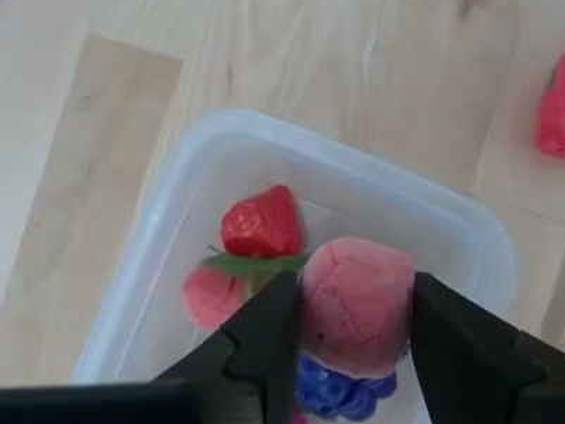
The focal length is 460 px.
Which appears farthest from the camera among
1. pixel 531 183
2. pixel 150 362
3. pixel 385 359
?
pixel 150 362

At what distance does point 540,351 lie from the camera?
0.211ft

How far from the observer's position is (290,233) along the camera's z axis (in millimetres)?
179

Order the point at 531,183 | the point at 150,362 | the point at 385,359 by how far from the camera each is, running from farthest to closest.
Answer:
the point at 150,362 > the point at 531,183 > the point at 385,359

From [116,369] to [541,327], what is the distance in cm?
19.0

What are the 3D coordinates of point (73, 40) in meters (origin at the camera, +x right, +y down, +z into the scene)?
(-0.097, -0.081, 0.223)

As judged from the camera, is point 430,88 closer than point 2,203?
Yes

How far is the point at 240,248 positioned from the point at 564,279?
136mm

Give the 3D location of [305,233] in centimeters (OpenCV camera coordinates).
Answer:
(1.0, 0.9, 20.1)

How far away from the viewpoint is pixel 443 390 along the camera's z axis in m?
0.08

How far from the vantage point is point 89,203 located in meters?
0.22

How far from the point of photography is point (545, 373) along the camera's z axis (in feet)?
0.19

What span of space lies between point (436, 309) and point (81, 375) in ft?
0.62

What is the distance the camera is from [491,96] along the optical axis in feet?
0.62

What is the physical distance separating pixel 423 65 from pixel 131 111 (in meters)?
0.13

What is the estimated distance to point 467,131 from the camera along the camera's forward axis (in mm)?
192

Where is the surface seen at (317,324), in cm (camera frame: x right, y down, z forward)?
(0.8, 2.4, 9.7)

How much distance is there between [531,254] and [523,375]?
0.484 feet

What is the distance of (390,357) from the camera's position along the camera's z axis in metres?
0.10

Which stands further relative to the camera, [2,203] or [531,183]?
[2,203]

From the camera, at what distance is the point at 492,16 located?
0.628 feet

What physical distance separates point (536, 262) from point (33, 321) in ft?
0.75
